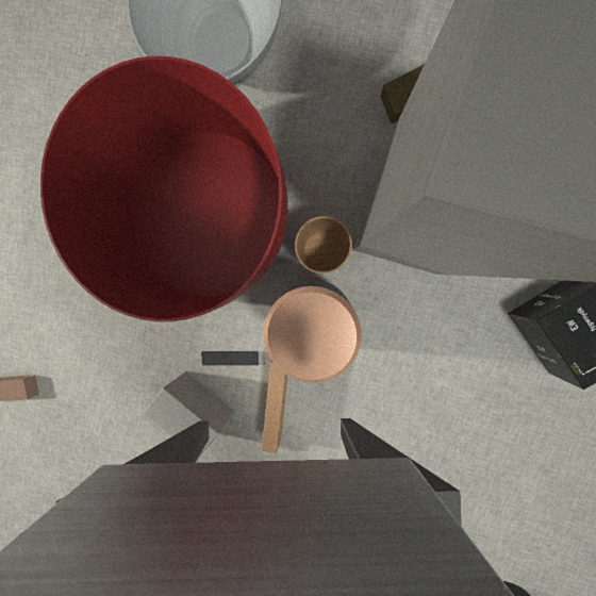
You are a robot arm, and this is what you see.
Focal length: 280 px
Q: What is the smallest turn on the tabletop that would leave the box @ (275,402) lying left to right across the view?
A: 84°
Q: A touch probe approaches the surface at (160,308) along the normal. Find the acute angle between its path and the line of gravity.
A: 85°
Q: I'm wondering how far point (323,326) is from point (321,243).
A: 127 millimetres
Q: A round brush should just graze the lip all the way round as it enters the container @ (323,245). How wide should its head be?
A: 46 millimetres
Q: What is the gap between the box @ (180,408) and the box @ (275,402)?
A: 43 millimetres
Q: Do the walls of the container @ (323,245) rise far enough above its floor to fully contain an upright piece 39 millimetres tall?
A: yes
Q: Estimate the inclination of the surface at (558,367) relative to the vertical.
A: 0°
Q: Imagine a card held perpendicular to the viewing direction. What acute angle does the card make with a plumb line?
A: 81°
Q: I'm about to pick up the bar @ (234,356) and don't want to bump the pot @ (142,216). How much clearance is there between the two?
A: 62 millimetres
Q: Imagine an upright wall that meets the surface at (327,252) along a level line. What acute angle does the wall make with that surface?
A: 90°
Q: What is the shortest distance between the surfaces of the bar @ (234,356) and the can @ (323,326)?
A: 46 millimetres
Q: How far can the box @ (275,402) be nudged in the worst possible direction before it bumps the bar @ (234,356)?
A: 19 millimetres
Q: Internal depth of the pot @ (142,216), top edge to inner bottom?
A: 91 millimetres
